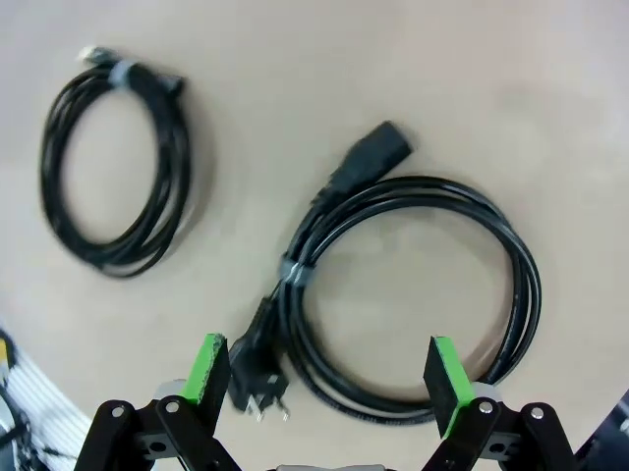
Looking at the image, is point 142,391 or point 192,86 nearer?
point 192,86

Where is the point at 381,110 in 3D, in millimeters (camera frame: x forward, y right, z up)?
(191, 37, 76)

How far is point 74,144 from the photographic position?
22.5cm

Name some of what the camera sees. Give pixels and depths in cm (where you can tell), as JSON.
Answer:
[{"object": "thinner coil", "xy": [175, 187], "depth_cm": 20.2}, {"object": "power cord", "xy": [296, 272]}]

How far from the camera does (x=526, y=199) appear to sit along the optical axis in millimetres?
184

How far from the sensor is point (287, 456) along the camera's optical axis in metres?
0.234

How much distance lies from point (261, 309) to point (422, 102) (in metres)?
0.153

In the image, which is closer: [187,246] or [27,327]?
[187,246]

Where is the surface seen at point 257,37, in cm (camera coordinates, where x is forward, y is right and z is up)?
(19.5, -3.7, 12.9)

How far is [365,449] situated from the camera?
0.223m

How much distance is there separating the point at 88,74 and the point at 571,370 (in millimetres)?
402

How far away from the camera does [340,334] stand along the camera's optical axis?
21.3 centimetres

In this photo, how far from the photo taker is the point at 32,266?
9.87 inches

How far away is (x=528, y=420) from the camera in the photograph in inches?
3.28

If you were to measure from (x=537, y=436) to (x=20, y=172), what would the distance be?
1.291 ft

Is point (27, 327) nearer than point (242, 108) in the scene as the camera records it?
No

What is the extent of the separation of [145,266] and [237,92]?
0.413 ft

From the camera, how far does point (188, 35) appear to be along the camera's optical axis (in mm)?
201
